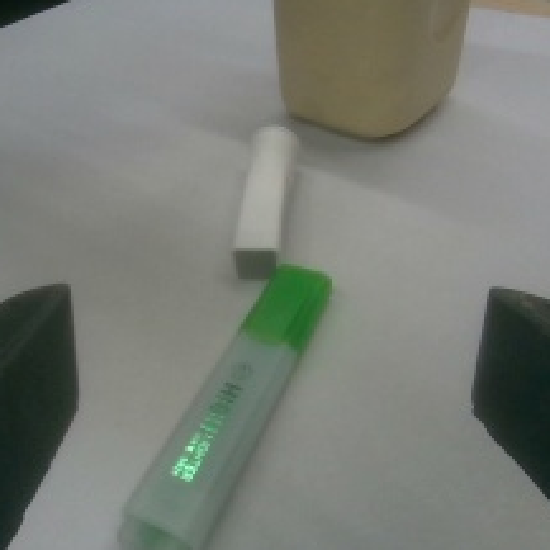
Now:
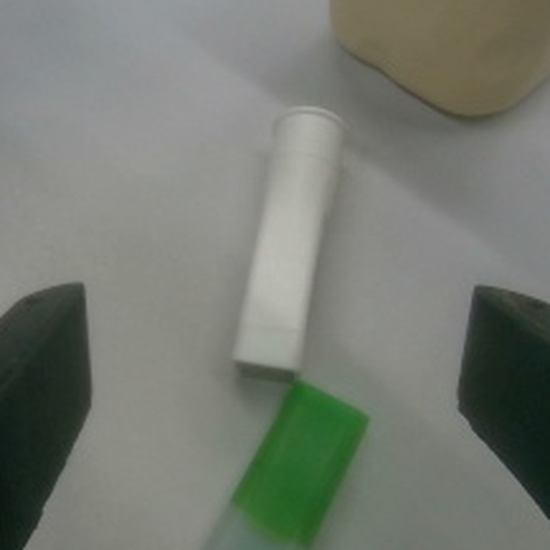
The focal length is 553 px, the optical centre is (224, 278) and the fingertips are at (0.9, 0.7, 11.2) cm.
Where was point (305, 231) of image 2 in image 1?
[274, 182]
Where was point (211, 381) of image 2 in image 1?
[210, 283]
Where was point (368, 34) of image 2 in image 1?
[306, 94]
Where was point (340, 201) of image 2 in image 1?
[298, 189]
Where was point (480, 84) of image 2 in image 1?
[380, 108]
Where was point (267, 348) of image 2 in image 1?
[256, 240]
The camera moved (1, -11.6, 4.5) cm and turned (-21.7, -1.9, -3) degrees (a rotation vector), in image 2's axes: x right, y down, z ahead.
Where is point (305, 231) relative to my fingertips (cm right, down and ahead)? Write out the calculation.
Match in image 1: (274, 182)
Lens distortion: small
Without the rotation = (274, 182) rotated by (21.7, 1.9, 3) degrees = (314, -58)
Parallax in y = -58 - 231 = -289 px
Pixels from centre = -58 - 278 = -336 px
Depth = (focal length * move down - pixels from centre * move ahead) / parallax = (553 * (-11.6) - (-336) * 4.5) / (-289) = (-6414.8 - (-1512)) / (-289) = -4902.8 / (-289) = 17.0 cm
Right of the camera = (x - centre x) * depth / focal length = (305 - 224) * 17.0 / 553 = 2.5 cm
Down from the camera = (y - centre y) * depth / focal length = (231 - 278) * 17.0 / 553 = -1.4 cm
From the fingertips = (right, down, depth) - fingertips = (2.5, -1.4, 17.0) - (0.9, 0.7, 11.2) = (1.6, -2.1, 5.8) cm
Between the fingers? no
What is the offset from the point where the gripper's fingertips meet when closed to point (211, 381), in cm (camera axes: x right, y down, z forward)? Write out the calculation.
Match in image 1: (210, 283)
Lens distortion: small
Without the rotation = (210, 283) rotated by (21.7, 1.9, 3) degrees = (234, 64)
Parallax in y = 64 - 381 = -317 px
Pixels from centre = 64 - 278 = -214 px
Depth = (focal length * move down - pixels from centre * move ahead) / parallax = (553 * (-11.6) - (-214) * 4.5) / (-317) = (-6414.8 - (-963)) / (-317) = -5451.8 / (-317) = 17.2 cm
Right of the camera = (x - centre x) * depth / focal length = (211 - 224) * 17.2 / 553 = -0.4 cm
Down from the camera = (y - centre y) * depth / focal length = (381 - 278) * 17.2 / 553 = 3.2 cm
From the fingertips = (right, down, depth) - fingertips = (-0.4, 3.2, 17.2) - (0.9, 0.7, 11.2) = (-1.3, 2.5, 6.0) cm
Between the fingers? no
